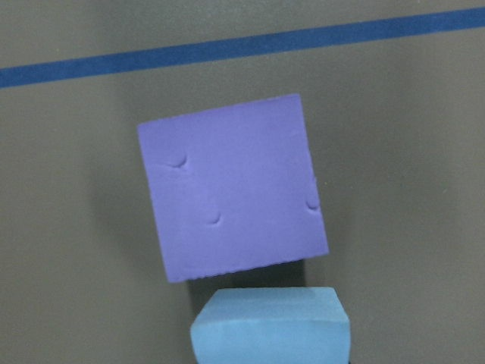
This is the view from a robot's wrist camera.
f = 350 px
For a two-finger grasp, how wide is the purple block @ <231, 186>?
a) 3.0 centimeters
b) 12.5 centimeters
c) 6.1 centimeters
c
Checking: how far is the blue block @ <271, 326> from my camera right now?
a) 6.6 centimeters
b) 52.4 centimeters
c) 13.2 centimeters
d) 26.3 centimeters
c
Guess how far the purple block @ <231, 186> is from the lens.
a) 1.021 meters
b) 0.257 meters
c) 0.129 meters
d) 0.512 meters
c
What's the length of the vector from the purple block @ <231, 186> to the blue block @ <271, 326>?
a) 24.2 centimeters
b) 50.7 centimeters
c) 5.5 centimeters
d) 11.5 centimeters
c
